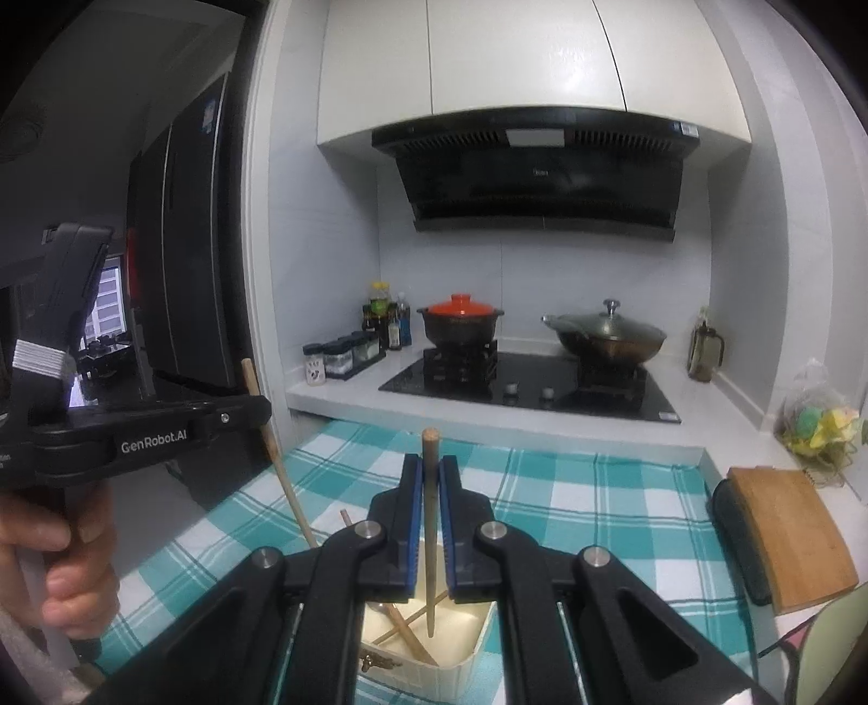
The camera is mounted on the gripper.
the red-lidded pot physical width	0.203 m.
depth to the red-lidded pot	0.863 m.
